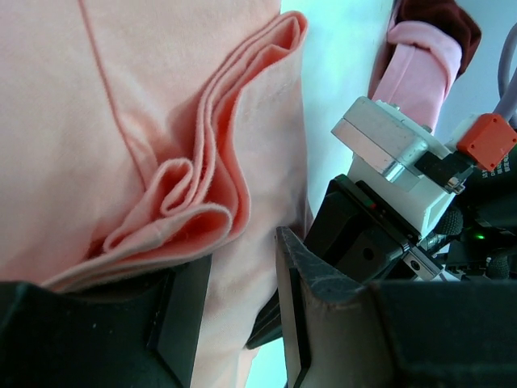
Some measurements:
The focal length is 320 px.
> Are my finger tips less than 4 inches off from the cloth at pixel 153,143? Reply YES or NO.
YES
